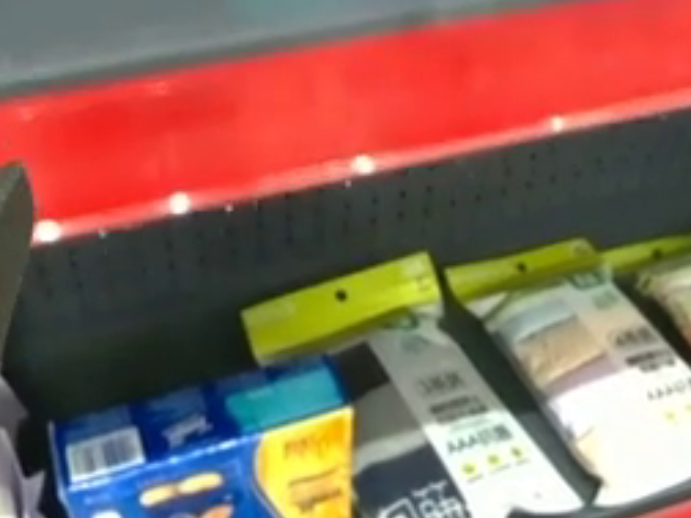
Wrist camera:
the blue-and-yellow carton @ (204, 483) distance from lens (centimetres): 49.6
camera range to point (610, 23) (centimetres): 28.8
proximity winner point (111, 15) vs point (138, 374): point (111, 15)
nearest to cam (point (585, 201)|point (588, 86)): point (588, 86)
point (94, 319) z distance from camera (centimetres): 71.5
point (286, 105) depth value (centimetres): 26.5
dist point (111, 15) to the blue-and-yellow carton @ (204, 483) (centimetres): 30.2
